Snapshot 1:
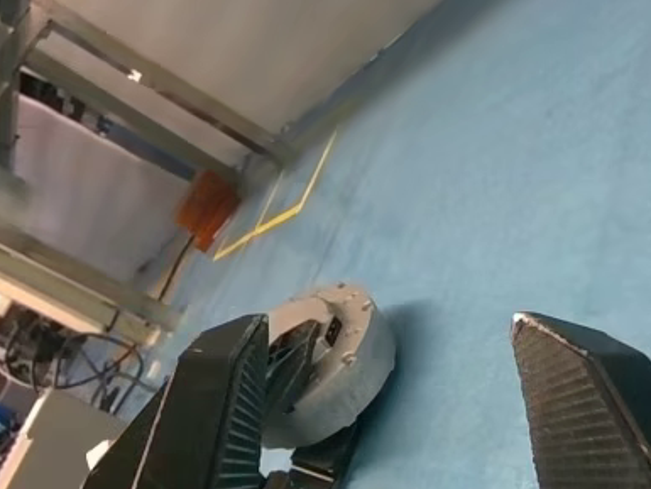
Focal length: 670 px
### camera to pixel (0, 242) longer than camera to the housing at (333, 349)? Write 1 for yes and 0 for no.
1

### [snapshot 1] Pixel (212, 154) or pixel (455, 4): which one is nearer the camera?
pixel (455, 4)

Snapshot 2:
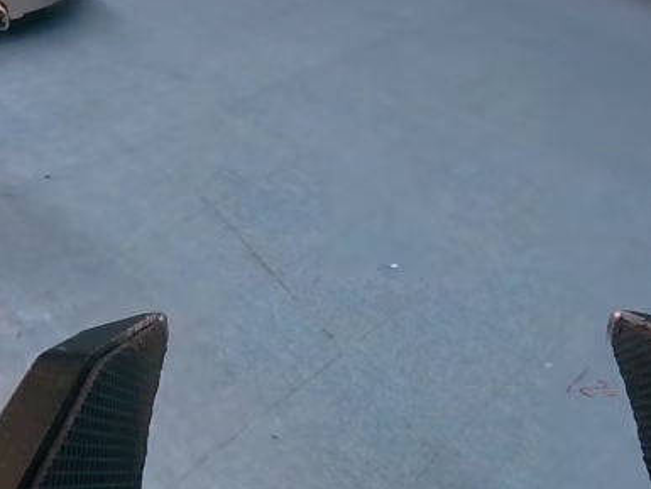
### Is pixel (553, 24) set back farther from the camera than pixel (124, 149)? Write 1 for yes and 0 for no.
1

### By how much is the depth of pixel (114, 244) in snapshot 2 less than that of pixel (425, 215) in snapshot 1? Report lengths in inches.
8.7

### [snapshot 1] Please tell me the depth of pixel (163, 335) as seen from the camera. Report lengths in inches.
37.9

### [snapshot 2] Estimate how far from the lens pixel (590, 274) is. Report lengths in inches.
9.0

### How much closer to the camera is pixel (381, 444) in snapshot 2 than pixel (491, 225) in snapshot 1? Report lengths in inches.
7.3

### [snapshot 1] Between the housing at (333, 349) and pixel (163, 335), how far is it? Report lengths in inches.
26.7

